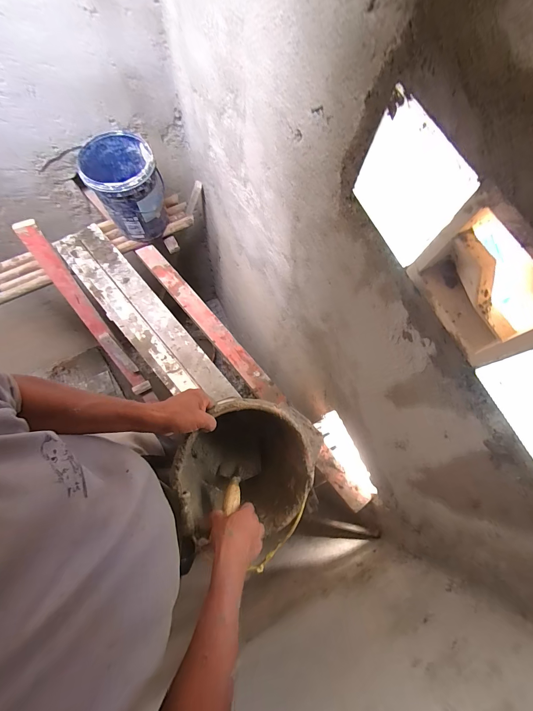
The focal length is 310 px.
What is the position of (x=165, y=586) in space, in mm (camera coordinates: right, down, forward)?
(-127, 293, 392)

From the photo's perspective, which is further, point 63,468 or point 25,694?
point 63,468

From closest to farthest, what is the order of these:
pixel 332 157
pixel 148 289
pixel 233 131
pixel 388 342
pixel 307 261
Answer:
pixel 332 157 → pixel 388 342 → pixel 307 261 → pixel 233 131 → pixel 148 289

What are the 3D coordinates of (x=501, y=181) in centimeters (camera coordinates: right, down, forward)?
(26.9, -20.0, 35.5)

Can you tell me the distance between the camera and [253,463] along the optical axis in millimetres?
681

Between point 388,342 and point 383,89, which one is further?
point 388,342

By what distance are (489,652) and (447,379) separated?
0.543 metres

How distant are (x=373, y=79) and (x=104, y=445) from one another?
66.7cm

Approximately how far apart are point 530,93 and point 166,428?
1.938 ft

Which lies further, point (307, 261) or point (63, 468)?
point (307, 261)

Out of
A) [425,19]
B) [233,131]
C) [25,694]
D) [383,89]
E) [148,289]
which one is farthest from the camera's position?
[148,289]

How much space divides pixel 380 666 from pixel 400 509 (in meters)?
0.420

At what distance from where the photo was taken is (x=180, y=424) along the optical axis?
49.6 centimetres

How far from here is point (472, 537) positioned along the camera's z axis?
707 millimetres

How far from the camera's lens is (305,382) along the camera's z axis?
143.3cm

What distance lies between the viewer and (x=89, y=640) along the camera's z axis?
0.235 metres

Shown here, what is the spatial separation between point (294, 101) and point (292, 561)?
5.662 feet

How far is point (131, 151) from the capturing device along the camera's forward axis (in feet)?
4.100

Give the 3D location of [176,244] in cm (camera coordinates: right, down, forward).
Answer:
(-45.4, -55.8, 156.2)

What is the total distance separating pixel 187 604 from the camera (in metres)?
0.610

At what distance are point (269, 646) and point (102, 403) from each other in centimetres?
101.1

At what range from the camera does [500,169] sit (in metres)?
0.350

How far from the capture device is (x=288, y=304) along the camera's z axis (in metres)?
1.207
